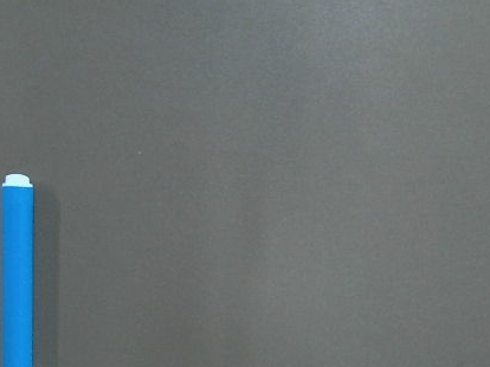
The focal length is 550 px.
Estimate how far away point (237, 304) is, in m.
0.275
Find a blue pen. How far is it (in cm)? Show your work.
Pixel: (18, 194)
Edge pixels: (2, 308), (32, 308)
Span in pixels = 32 − 2 = 30 px
True span ≈ 1.4 cm
Depth = focal length × true span / span in pixels = 550 × 1.4 / 30 = 25.7 cm
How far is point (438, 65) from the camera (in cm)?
26.3
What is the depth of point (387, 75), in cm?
26.5
